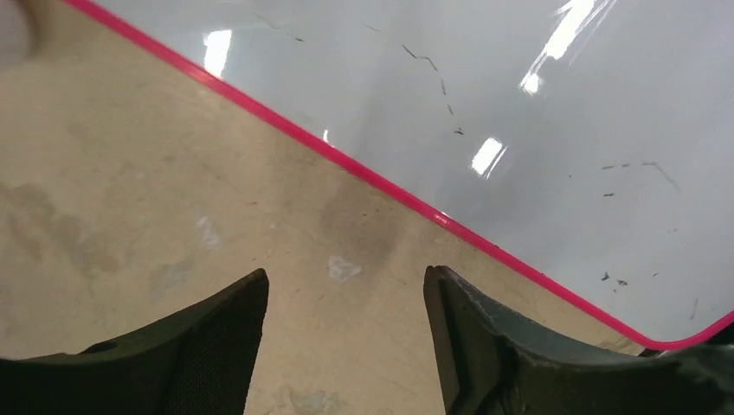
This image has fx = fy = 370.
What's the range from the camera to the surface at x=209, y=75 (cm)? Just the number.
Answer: 14.9
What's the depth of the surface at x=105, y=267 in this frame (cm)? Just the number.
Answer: 19.7
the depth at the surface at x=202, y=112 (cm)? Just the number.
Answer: 15.7
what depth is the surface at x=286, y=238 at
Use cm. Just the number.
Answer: 18.4
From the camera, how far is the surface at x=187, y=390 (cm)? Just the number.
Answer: 7.8
